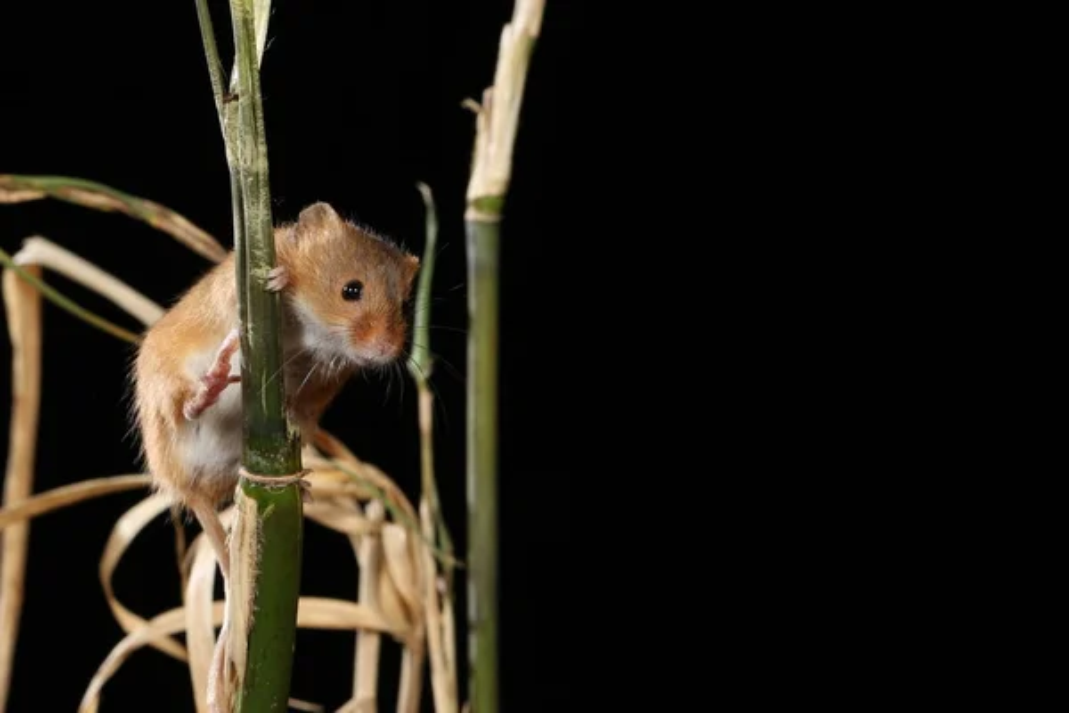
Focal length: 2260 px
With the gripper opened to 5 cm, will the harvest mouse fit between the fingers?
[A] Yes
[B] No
[A] Yes
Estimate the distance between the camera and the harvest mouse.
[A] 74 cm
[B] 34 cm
[B] 34 cm
